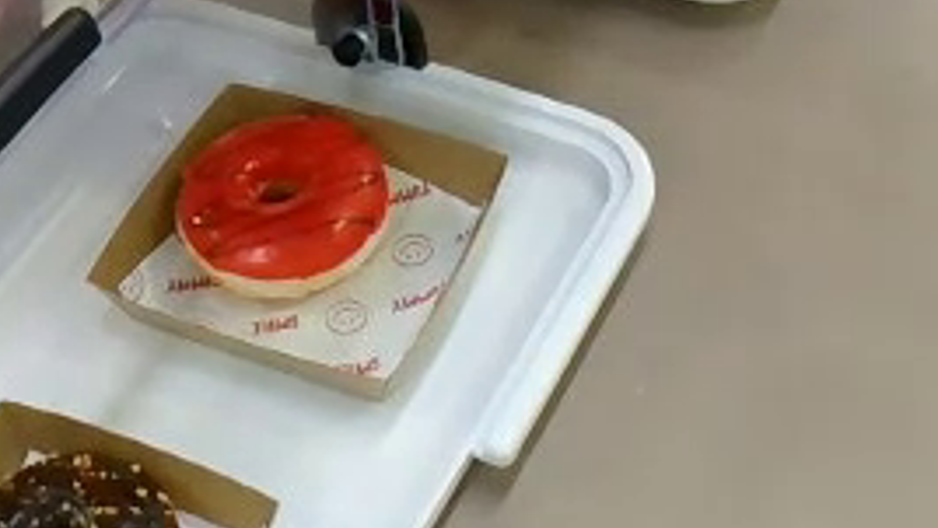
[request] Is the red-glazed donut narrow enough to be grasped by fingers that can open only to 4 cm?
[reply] No.
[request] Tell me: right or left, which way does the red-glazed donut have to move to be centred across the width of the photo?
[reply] right
